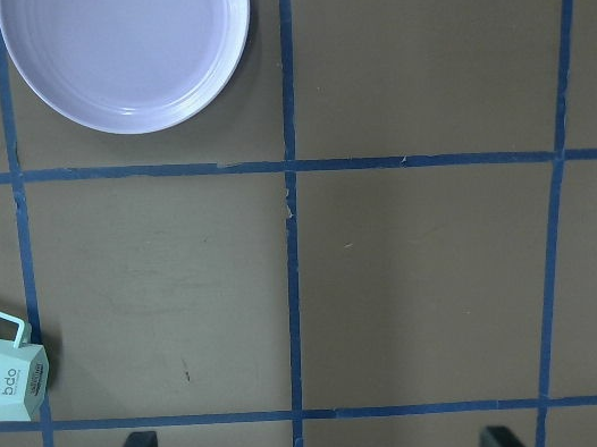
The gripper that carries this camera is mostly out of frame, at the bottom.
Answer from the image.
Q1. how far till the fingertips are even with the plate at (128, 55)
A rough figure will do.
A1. 31 centimetres

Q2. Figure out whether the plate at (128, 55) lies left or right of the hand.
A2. left

